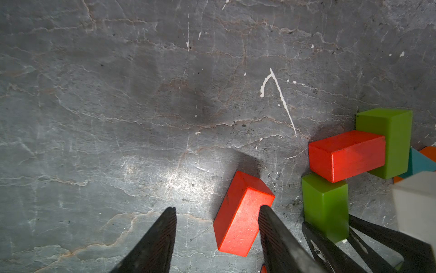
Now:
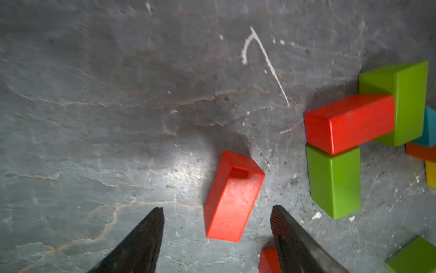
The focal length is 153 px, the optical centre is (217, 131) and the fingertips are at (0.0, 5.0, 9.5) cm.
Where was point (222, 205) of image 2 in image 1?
[235, 221]
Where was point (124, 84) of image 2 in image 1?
[158, 106]
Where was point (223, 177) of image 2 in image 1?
[237, 194]
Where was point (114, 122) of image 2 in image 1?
[145, 138]
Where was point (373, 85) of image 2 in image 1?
[367, 124]
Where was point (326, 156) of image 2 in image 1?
[326, 182]
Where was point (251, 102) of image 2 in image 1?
[264, 130]
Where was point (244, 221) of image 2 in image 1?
[253, 237]
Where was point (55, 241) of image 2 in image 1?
[71, 244]
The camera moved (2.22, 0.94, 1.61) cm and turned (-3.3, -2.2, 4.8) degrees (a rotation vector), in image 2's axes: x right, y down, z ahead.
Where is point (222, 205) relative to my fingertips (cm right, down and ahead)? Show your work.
In image 1: (235, 221)
Lens distortion: small
With the camera's turn undone = (235, 221) rotated by (3.3, 2.2, -4.8) degrees = (247, 208)
Shift in x = 247 - 222 = 25 px
Pixels from centre = 247 - 217 = 30 px
Depth = (focal length * move right - pixels from centre * move ahead) / shift = (153 * 2.22 - 30 * 1.61) / 25 = (339.66 - 48.3) / 25 = 291.36 / 25 = 11.7 cm
Right of the camera ~ 0.4 cm
Down from the camera ~ 5.3 cm
Offset = (right, down, depth) - fingertips = (0.4, 5.3, 11.7) - (0.0, 5.0, 9.5) = (0.4, 0.3, 2.2) cm
Would the fingertips close on that exact spot? no
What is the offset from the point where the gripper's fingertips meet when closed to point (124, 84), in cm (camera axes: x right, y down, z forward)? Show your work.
In image 1: (158, 106)
Lens distortion: small
With the camera's turn undone = (158, 106) rotated by (3.3, 2.2, -4.8) degrees = (162, 102)
Shift in x = 162 - 124 = 38 px
Pixels from centre = 162 - 217 = -55 px
Depth = (focal length * move right - pixels from centre * move ahead) / shift = (153 * 2.22 - (-55) * 1.61) / 38 = (339.66 - (-88.55)) / 38 = 428.21 / 38 = 11.3 cm
Right of the camera ~ -6.9 cm
Down from the camera ~ -3.3 cm
Offset = (right, down, depth) - fingertips = (-6.9, -3.3, 11.3) - (0.0, 5.0, 9.5) = (-6.9, -8.3, 1.8) cm
Would the fingertips close on that exact spot? no
